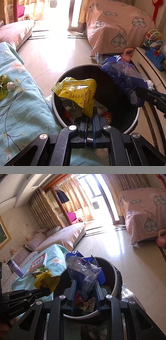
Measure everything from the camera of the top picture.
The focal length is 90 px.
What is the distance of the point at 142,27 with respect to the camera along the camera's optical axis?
0.836m

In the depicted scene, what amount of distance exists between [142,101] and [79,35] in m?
1.901

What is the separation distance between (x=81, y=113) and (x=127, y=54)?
1254 mm

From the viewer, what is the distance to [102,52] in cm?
108.8

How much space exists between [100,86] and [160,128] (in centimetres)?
82.9

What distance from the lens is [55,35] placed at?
1.704 m

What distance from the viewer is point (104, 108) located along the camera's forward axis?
1.029 feet

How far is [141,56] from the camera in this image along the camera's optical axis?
0.917 m

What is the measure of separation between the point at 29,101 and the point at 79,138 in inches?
6.57

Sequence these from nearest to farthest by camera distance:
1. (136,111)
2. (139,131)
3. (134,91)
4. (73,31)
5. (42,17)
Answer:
(134,91), (136,111), (139,131), (73,31), (42,17)

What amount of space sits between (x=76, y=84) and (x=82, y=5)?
1.944 metres

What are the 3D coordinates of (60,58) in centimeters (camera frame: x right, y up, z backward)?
(-29.4, 31.3, -117.3)

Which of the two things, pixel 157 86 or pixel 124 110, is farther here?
pixel 157 86

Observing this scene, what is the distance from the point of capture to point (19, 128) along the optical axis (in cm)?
14.9

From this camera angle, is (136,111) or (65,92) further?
(136,111)

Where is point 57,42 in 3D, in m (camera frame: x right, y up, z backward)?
(-0.441, 0.673, -1.467)

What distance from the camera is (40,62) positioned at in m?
1.086

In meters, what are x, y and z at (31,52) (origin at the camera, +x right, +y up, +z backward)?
(-0.779, 0.464, -1.219)

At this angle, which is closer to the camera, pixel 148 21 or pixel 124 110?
pixel 124 110

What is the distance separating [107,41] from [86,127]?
109.6cm

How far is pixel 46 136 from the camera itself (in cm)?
6.5

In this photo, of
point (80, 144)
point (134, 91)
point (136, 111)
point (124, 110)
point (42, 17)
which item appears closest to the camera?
point (80, 144)

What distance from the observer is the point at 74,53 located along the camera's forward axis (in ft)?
4.235
